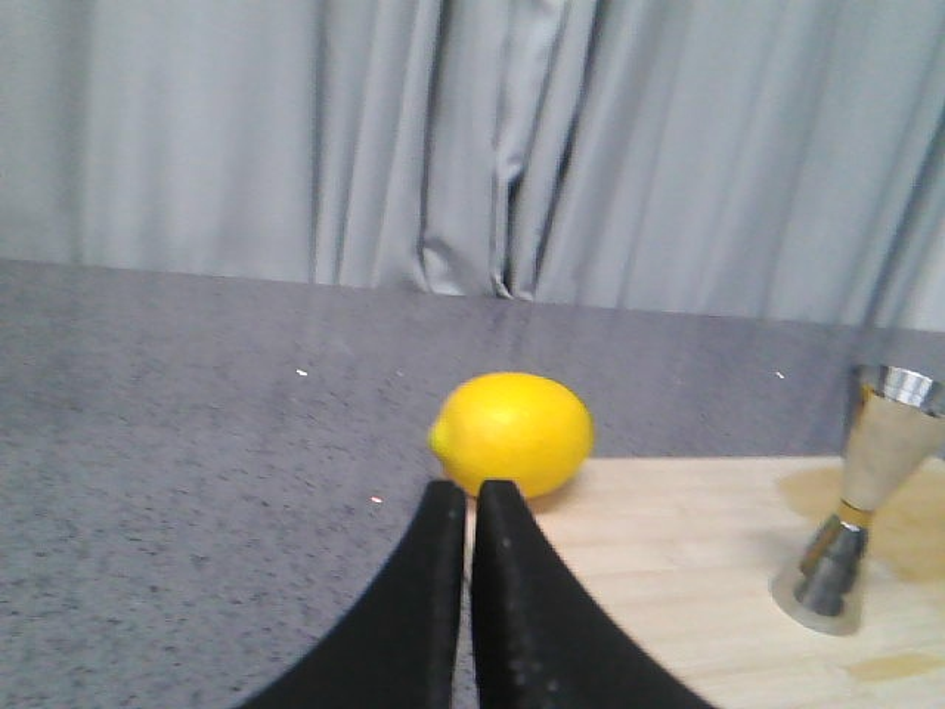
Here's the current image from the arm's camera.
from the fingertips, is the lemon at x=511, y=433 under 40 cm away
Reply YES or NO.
YES
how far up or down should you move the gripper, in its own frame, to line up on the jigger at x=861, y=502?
Down: 10.9 cm
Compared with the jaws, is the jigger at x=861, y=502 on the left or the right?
Right
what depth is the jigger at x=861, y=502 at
31.3 cm
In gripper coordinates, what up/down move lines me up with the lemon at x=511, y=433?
Down: 9.6 cm
